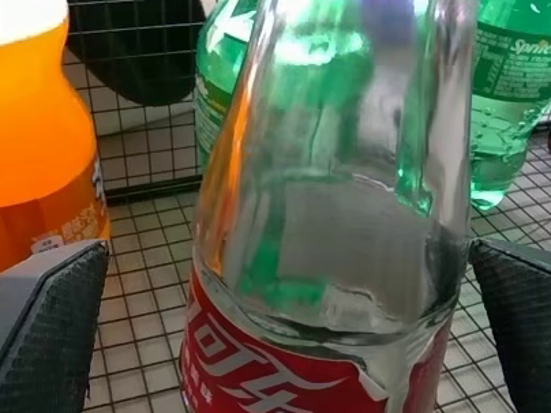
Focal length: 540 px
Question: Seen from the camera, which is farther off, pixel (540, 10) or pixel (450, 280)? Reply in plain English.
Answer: My answer is pixel (540, 10).

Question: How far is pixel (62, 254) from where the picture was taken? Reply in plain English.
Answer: 8.7 centimetres.

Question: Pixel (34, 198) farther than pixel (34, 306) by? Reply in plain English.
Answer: Pixel (34, 198) is farther by 11.1 centimetres.

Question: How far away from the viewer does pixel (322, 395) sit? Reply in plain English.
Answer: 8.7 centimetres.

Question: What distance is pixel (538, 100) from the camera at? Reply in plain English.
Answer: Roughly 25.2 centimetres from the viewpoint.

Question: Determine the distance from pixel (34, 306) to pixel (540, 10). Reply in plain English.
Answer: Close to 23.6 centimetres.

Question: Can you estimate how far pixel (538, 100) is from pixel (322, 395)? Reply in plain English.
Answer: Around 21.4 centimetres, point to point.

